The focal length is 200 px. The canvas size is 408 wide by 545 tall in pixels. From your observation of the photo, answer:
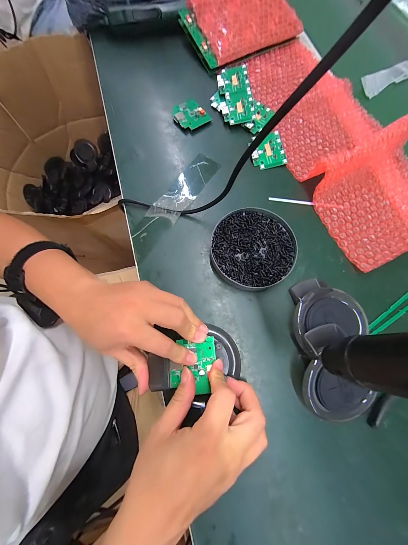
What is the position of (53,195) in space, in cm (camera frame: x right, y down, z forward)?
(-61.5, -31.6, 83.2)

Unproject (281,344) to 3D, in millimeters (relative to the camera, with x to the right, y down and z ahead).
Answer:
(97, 89, 253)

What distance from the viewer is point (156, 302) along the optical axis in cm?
20.9

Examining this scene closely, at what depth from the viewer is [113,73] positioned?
0.406 m

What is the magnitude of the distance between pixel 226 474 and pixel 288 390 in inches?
4.29

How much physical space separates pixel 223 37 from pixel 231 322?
507 mm

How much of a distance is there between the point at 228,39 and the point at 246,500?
680 millimetres

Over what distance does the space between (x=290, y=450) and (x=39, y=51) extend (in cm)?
107.4

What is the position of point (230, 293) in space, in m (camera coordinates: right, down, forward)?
(0.036, 0.027, 0.271)

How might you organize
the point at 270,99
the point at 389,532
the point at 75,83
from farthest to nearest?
the point at 75,83
the point at 270,99
the point at 389,532

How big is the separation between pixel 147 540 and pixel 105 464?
0.237 metres

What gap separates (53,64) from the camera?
2.032 feet

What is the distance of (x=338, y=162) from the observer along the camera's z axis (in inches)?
10.54

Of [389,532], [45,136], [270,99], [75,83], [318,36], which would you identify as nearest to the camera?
[389,532]

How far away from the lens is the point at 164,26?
0.404 meters

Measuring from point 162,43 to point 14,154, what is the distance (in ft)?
2.164

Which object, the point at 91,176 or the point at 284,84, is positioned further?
the point at 91,176

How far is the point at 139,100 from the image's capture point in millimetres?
381

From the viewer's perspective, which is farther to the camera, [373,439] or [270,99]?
[270,99]

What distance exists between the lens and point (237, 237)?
273 millimetres

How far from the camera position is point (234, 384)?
225 millimetres

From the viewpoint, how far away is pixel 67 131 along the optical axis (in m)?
0.779

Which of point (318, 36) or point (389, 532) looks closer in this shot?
point (389, 532)
